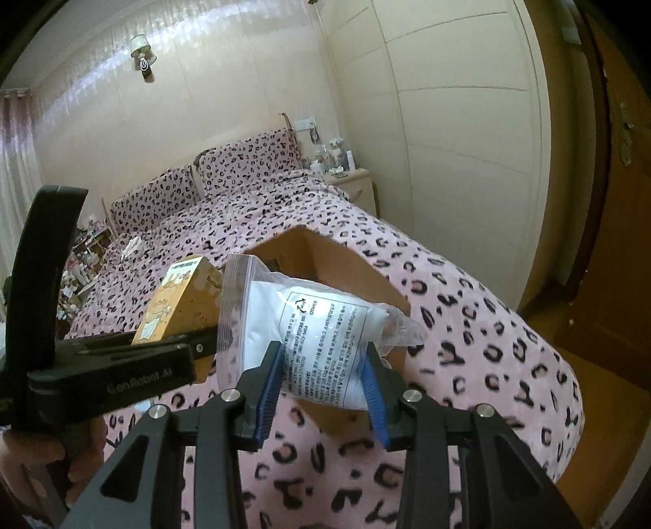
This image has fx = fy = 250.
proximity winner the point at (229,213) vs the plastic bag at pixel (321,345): The plastic bag at pixel (321,345)
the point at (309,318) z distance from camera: 4 inches
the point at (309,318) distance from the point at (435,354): 12 inches
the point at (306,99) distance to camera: 62 inches
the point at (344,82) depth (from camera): 56 inches
